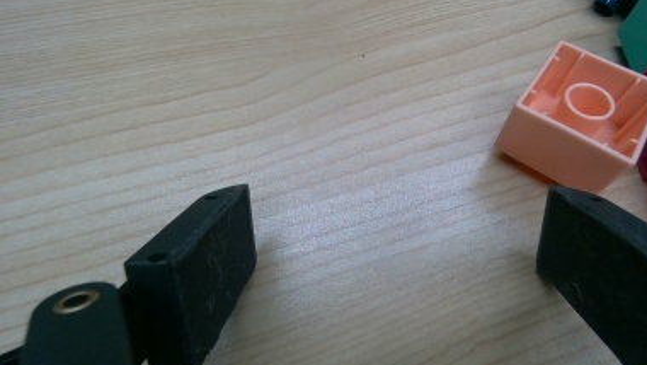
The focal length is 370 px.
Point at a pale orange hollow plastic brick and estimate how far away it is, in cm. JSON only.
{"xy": [574, 130], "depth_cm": 9.3}
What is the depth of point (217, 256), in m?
0.072
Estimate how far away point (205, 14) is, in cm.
15.1
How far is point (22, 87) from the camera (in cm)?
13.2
